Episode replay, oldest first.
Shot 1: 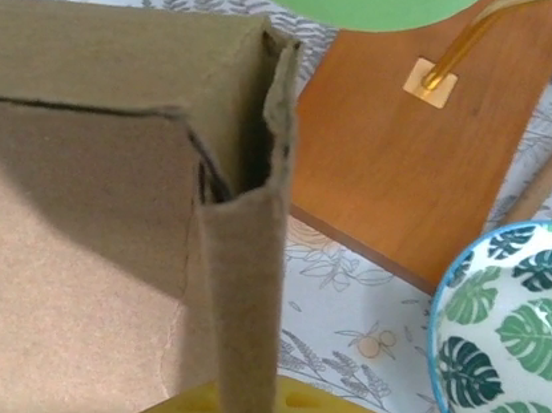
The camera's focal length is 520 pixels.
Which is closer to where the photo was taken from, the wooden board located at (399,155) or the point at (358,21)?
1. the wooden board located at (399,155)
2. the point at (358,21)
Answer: 2. the point at (358,21)
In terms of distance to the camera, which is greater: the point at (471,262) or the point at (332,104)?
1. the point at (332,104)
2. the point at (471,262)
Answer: 1. the point at (332,104)
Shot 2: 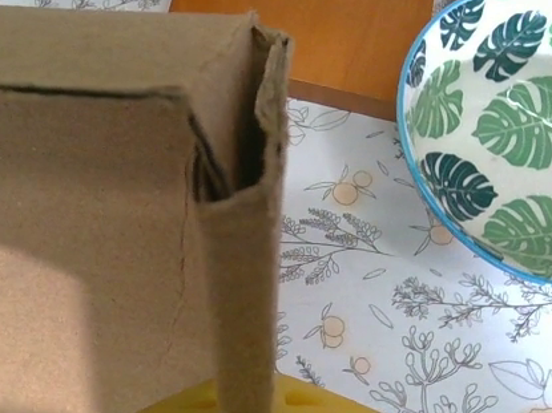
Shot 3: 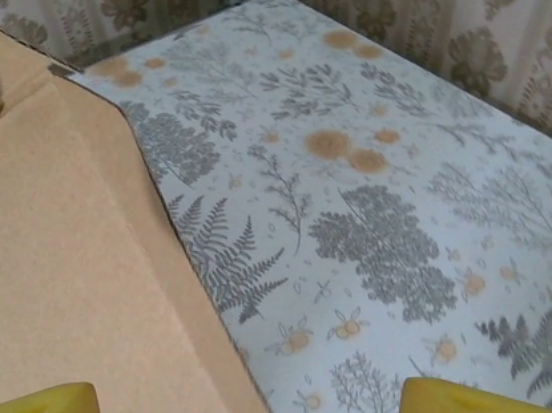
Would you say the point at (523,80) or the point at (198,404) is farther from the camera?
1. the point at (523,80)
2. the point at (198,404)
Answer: 1. the point at (523,80)
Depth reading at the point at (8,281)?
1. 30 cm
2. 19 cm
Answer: 2. 19 cm
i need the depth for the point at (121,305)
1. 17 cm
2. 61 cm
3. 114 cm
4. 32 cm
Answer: 1. 17 cm
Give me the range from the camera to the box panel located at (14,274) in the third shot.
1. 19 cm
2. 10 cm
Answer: 1. 19 cm
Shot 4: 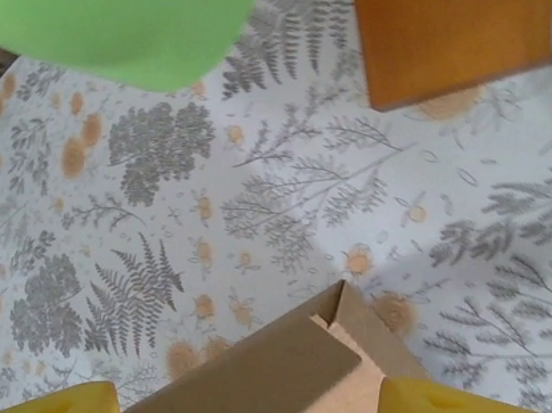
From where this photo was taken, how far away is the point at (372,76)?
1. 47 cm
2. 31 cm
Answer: 2. 31 cm
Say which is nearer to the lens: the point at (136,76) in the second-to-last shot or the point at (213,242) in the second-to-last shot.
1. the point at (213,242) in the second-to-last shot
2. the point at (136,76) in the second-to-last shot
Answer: 1. the point at (213,242) in the second-to-last shot
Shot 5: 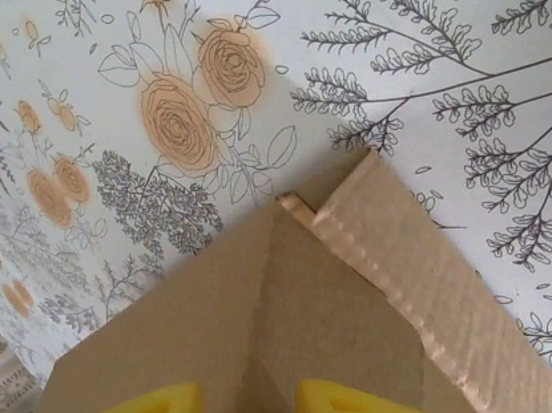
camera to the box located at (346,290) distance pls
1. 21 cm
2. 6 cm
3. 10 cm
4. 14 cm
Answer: 4. 14 cm
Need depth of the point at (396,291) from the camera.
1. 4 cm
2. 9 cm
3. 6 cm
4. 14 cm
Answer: 4. 14 cm
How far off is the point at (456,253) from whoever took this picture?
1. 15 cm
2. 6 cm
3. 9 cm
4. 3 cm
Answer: 1. 15 cm
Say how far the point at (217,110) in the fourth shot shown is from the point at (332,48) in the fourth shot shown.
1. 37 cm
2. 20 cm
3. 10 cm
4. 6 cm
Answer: 3. 10 cm
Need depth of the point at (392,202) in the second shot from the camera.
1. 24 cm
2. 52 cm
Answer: 1. 24 cm
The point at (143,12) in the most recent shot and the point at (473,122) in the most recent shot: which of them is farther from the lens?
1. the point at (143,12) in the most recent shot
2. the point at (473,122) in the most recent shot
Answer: 1. the point at (143,12) in the most recent shot
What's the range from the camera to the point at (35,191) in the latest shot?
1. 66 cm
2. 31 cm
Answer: 2. 31 cm
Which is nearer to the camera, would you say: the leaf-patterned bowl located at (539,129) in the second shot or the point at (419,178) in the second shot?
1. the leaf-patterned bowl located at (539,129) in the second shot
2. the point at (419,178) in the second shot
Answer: 2. the point at (419,178) in the second shot
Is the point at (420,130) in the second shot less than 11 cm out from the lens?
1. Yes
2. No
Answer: 2. No
